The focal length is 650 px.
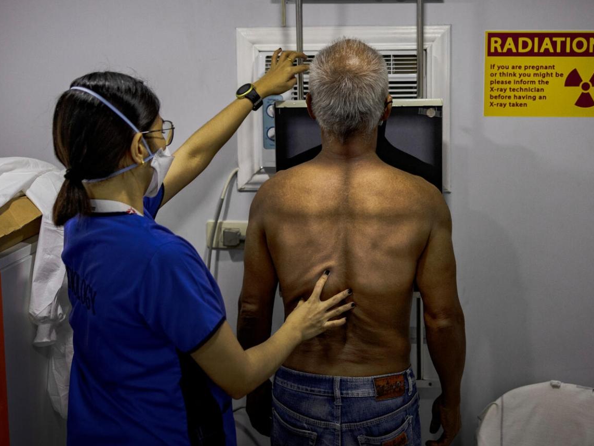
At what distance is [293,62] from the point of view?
1.92 m

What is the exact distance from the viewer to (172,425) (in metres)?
1.31

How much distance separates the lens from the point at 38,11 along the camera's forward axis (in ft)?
7.05

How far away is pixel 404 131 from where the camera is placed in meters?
1.86

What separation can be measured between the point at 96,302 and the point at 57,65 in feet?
3.97

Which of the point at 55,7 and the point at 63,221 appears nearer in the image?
the point at 63,221

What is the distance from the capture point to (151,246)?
46.8 inches

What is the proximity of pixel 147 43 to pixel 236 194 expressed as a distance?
0.56 metres

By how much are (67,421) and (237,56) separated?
1180 millimetres

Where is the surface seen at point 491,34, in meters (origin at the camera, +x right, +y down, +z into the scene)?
(0.61, -0.59, 1.97)

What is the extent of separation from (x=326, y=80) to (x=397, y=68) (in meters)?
0.54

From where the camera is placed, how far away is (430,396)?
2185 millimetres

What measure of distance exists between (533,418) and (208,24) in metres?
1.61

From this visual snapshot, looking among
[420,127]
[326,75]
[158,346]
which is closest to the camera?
[158,346]

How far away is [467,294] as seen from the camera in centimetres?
211

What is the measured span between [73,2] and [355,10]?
35.9 inches

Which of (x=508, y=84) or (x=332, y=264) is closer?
(x=332, y=264)

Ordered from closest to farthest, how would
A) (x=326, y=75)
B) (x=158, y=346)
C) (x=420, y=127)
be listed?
1. (x=158, y=346)
2. (x=326, y=75)
3. (x=420, y=127)

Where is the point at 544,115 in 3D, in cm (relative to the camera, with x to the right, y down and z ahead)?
(78, -34, 200)

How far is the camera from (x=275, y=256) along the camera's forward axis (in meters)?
1.64

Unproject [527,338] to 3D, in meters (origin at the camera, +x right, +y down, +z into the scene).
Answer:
(0.76, 0.38, 2.12)

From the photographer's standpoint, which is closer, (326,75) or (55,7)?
(326,75)

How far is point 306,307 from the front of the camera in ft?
4.80
